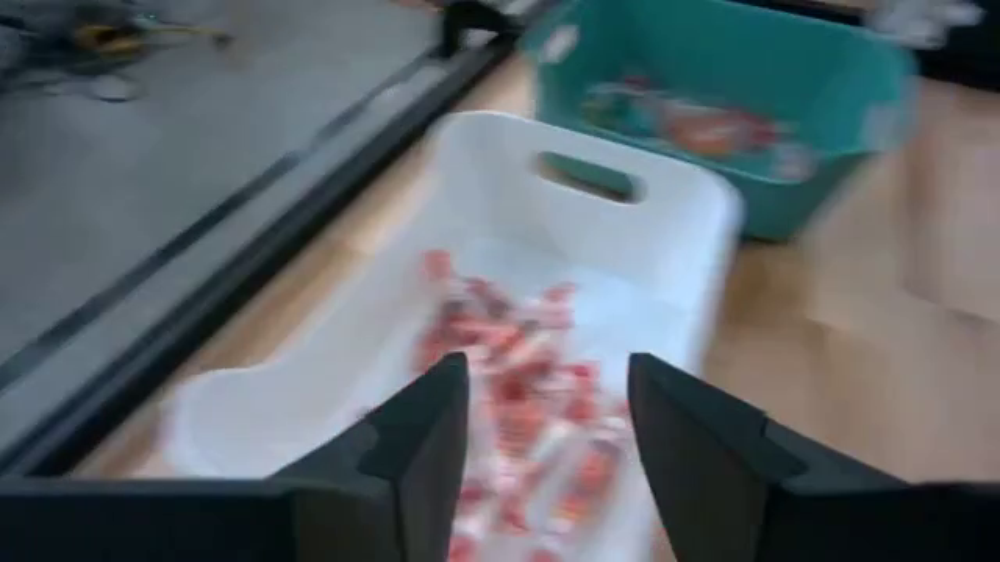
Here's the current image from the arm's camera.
The white bin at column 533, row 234 lies roughly 18 cm from the fingertips.
